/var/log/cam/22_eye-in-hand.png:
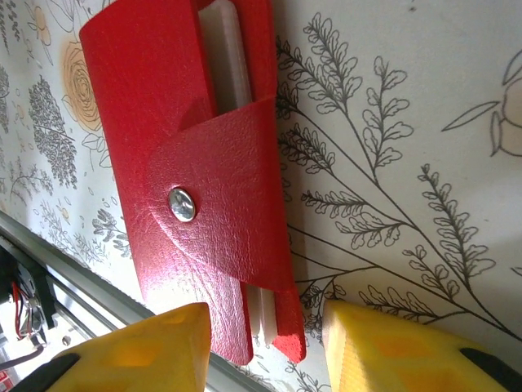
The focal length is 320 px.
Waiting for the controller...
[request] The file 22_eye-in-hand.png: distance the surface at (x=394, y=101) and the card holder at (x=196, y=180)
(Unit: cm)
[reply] My estimate is 5.0 centimeters.
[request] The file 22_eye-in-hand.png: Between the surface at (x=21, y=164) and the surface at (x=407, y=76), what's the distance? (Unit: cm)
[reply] It's about 27.8 centimeters.
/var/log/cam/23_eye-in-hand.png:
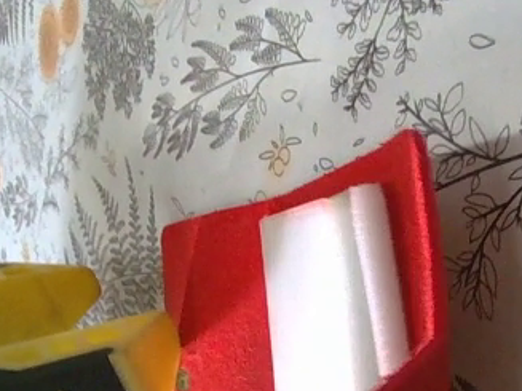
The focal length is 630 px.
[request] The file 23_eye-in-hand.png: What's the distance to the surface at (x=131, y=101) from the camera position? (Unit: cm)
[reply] 25.6 centimeters from the camera.
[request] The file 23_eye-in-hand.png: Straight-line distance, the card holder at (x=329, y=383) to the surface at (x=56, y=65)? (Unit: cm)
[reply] Roughly 26.6 centimeters.
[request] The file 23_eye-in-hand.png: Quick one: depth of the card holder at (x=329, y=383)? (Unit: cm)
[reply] The card holder at (x=329, y=383) sits about 13.3 centimeters away.
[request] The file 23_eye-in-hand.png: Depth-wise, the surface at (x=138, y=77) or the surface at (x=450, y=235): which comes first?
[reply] The surface at (x=450, y=235).
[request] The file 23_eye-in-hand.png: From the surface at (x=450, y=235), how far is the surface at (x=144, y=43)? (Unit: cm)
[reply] Just about 16.2 centimeters.
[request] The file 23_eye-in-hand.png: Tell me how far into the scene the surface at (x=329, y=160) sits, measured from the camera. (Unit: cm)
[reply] It's roughly 14.9 centimeters from the lens.
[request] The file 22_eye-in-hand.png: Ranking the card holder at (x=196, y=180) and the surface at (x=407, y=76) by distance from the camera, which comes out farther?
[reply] My answer is the card holder at (x=196, y=180).
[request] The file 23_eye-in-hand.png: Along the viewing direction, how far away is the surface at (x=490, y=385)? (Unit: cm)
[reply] About 10.9 centimeters from the camera.
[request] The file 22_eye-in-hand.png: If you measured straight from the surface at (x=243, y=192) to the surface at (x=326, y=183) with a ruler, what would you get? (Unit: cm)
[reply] Close to 2.1 centimeters.
